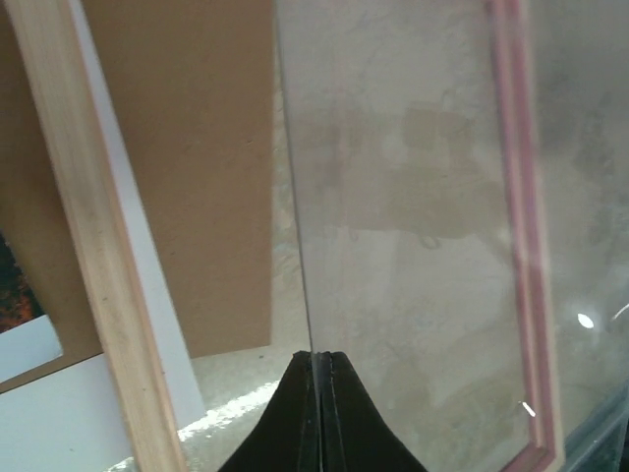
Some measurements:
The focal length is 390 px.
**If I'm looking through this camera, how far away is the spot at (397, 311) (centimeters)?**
25.8 cm

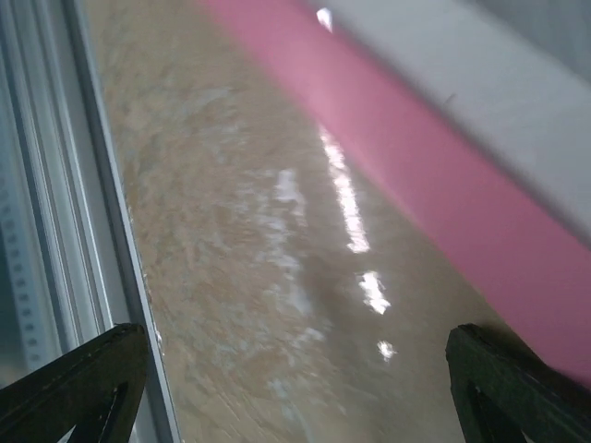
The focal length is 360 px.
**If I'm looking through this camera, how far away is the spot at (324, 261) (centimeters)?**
11.8 cm

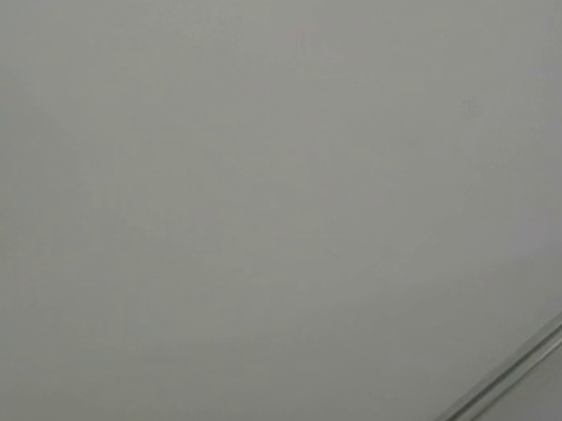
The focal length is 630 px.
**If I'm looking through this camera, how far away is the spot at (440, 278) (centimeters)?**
74.0 cm

